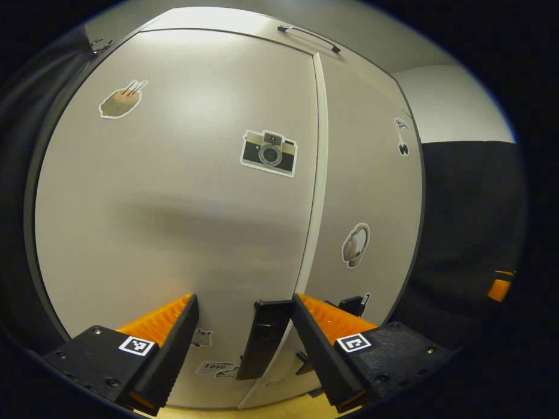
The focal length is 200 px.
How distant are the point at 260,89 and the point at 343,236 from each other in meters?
0.169

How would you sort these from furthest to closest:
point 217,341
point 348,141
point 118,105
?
point 348,141 → point 217,341 → point 118,105

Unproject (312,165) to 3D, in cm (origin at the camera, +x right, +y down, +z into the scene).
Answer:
(2.9, -4.1, 15.8)

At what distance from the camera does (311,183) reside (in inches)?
6.26

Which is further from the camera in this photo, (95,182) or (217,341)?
(217,341)

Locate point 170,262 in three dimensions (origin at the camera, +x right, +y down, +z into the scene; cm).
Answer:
(-7.2, 4.1, 11.0)

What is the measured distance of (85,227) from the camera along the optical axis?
78mm

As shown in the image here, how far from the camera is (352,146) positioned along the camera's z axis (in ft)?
0.592

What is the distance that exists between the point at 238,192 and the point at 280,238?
5.2cm

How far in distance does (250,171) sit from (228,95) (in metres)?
0.072

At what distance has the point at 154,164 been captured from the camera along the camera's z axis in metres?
0.101

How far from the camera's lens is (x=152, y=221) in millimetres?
103

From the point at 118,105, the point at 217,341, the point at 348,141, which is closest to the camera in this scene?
the point at 118,105

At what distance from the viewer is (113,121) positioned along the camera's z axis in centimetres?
8.0

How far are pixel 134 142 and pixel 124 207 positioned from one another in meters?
0.050

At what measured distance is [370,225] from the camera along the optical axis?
203mm

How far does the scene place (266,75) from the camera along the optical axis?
5.21 inches

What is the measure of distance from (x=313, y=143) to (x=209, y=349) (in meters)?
0.238

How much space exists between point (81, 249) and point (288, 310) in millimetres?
177

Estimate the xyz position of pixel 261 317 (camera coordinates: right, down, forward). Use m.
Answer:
(-0.011, 0.105, 0.140)

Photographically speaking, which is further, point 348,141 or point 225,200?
point 348,141

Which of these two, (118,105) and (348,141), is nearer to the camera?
(118,105)

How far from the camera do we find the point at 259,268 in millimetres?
143
